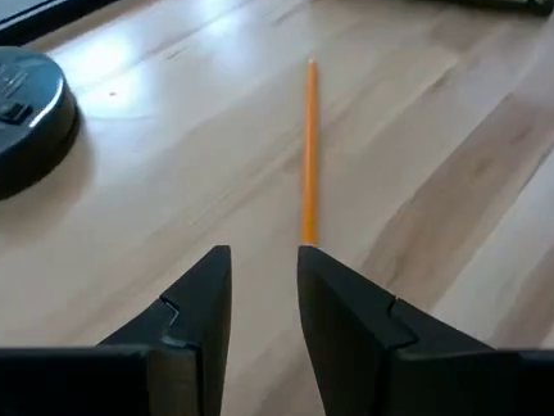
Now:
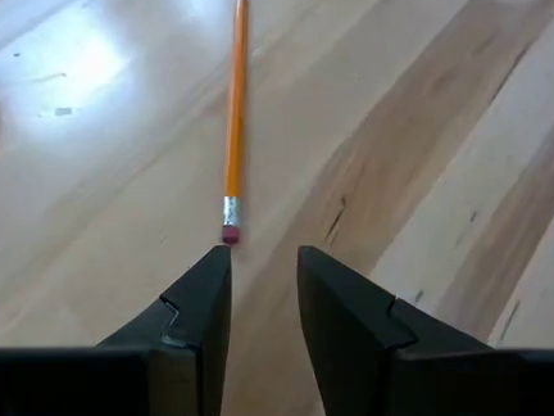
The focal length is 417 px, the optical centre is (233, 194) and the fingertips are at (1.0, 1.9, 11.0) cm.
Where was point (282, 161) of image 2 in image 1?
[349, 219]
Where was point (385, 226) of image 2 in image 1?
[435, 284]
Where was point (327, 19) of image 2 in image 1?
[386, 99]
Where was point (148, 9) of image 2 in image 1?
[230, 67]
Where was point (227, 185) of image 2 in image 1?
[303, 235]
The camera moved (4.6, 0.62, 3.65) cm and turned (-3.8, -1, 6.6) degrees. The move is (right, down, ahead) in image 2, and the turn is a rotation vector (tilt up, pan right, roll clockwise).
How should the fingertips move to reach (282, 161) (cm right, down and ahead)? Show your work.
In image 1: (349, 219)
Lens distortion: small
Corrected for the turn = (349, 219) rotated by (3.8, 1, -6.6) degrees = (357, 177)
Parallax in x = 357 - 282 = 75 px
Pixels from centre = 357 - 233 = 124 px
Depth = (focal length × move right - pixels from centre × move ahead) / parallax = (417 × 4.6 - 124 × 3.65) / 75 = (1918.2 - 452.6) / 75 = 1465.6 / 75 = 19.5 cm
Right of the camera = (x - centre x) × depth / focal length = (282 - 233) × 19.5 / 417 = 2.3 cm
Down from the camera = (y - centre y) × depth / focal length = (161 - 194) × 19.5 / 417 = -1.5 cm
Offset = (right, down, depth) - fingertips = (2.3, -1.5, 19.5) - (1.0, 1.9, 11.0) = (1.3, -3.4, 8.5) cm
Between the fingers? no
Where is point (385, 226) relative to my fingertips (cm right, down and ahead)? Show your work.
In image 1: (435, 284)
Lens distortion: small
Corrected for the turn = (435, 284) rotated by (3.8, 1, -6.6) degrees = (449, 232)
Parallax in x = 449 - 385 = 64 px
Pixels from centre = 449 - 233 = 216 px
Depth = (focal length × move right - pixels from centre × move ahead) / parallax = (417 × 4.6 - 216 × 3.65) / 64 = (1918.2 - 788.4) / 64 = 1129.8 / 64 = 17.7 cm
Right of the camera = (x - centre x) × depth / focal length = (385 - 233) × 17.7 / 417 = 6.5 cm
Down from the camera = (y - centre y) × depth / focal length = (226 - 194) × 17.7 / 417 = 1.4 cm
Offset = (right, down, depth) - fingertips = (6.5, 1.4, 17.7) - (1.0, 1.9, 11.0) = (5.5, -0.5, 6.7) cm
Between the fingers? no
